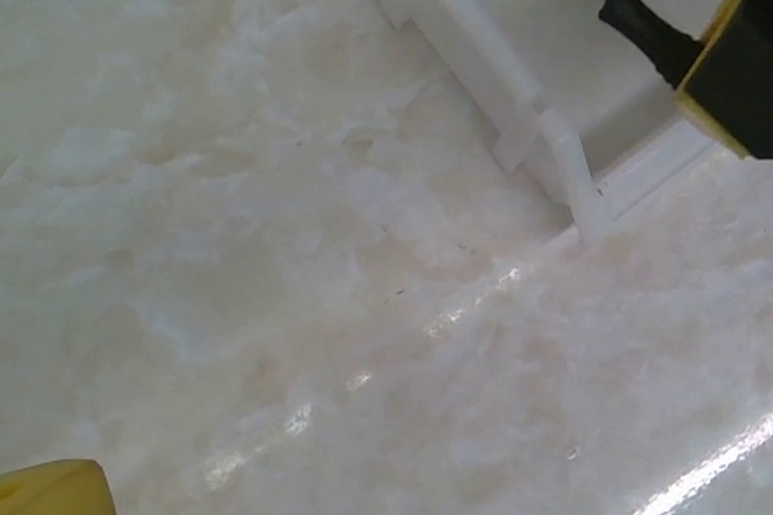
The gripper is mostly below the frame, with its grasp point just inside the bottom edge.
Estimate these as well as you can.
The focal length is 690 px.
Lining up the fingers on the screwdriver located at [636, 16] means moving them 6.6 cm right and 4.0 cm up.
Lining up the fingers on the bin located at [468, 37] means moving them 0.6 cm right and 3.0 cm up.
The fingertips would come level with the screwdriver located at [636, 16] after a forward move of 19.2 cm.
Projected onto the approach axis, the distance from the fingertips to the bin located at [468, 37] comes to 20.4 cm.
